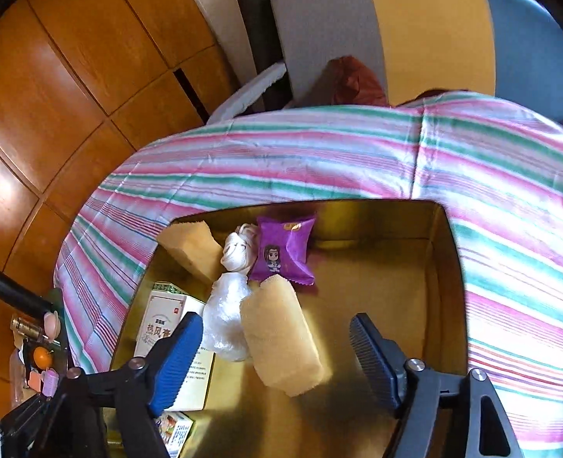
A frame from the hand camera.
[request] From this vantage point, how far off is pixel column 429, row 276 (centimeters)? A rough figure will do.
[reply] approximately 17 cm
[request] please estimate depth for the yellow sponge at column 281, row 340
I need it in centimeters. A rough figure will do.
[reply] approximately 12 cm
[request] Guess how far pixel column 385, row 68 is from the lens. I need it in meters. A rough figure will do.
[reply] approximately 0.59 m
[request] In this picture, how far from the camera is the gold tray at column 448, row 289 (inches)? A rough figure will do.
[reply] approximately 5 in
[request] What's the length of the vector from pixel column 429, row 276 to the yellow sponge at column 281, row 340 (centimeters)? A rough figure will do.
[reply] approximately 13 cm
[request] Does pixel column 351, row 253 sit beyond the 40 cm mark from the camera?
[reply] no
